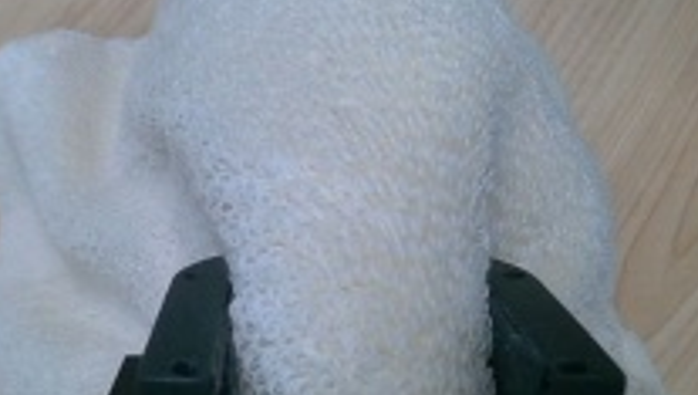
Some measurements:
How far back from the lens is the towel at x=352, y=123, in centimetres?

10 centimetres or so.

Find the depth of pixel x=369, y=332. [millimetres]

Maybe 88 millimetres.

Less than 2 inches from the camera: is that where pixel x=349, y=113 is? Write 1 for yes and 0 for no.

0

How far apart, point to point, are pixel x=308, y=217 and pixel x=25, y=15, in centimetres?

The distance is about 22 centimetres.

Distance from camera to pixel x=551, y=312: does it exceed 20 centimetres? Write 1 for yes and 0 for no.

0

